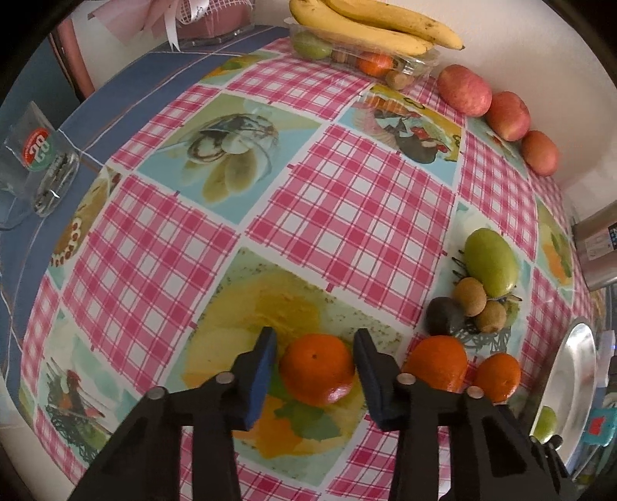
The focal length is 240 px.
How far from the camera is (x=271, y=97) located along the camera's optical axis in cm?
17.6

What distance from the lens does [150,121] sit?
0.526ft

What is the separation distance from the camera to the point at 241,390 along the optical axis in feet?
0.237

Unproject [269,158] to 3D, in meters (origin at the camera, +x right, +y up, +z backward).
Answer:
(-0.032, 0.083, -0.158)

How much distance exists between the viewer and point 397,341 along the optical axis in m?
0.134

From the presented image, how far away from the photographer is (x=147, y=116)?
0.532 ft

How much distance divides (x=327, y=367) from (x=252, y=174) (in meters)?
0.132

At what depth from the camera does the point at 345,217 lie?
0.497 feet

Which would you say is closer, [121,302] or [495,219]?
[121,302]

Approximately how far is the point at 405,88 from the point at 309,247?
252mm

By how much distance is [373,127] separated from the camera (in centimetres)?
17.7

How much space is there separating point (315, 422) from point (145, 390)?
10.8cm

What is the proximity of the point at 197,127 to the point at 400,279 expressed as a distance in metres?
0.204

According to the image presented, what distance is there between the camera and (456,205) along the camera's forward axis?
167mm

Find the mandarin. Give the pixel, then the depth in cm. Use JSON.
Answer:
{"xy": [317, 368], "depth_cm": 9.9}

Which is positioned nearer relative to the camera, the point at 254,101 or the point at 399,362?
the point at 399,362

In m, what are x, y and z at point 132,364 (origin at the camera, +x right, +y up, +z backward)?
(-0.115, -0.060, -0.110)

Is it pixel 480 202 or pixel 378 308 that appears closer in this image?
pixel 378 308
